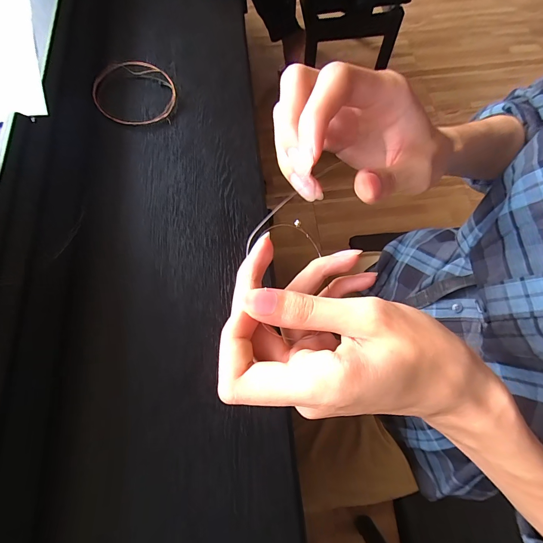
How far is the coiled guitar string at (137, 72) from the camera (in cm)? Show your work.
Edge pixels: (92, 94), (177, 94)
Actual span ≈ 10.4 cm
Span in the image = 177 - 92 = 85 px
Focal length ≈ 310 px
Distance from the camera = focal length * actual span / span in the image = 310 * 10.4 / 85 = 37.9 cm
